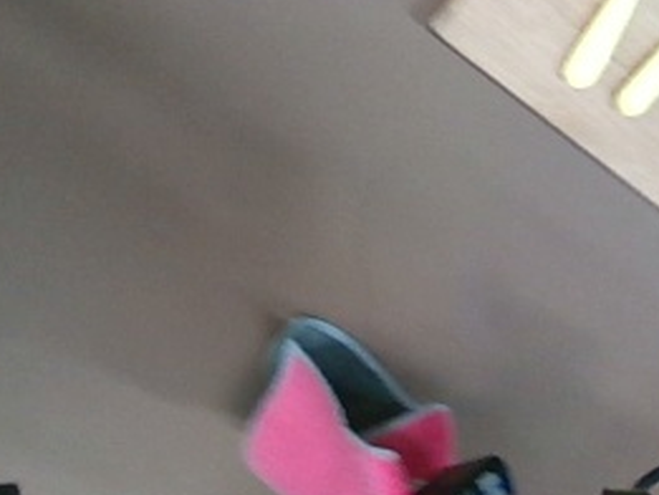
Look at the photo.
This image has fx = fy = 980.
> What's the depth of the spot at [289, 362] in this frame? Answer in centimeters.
61.5 centimeters
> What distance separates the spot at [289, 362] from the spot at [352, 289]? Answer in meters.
0.064 meters
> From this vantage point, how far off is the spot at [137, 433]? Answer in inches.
25.9 inches
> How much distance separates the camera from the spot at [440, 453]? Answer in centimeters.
65.5 centimeters
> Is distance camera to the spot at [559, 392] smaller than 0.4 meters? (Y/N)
N
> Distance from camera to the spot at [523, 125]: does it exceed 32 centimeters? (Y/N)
Y
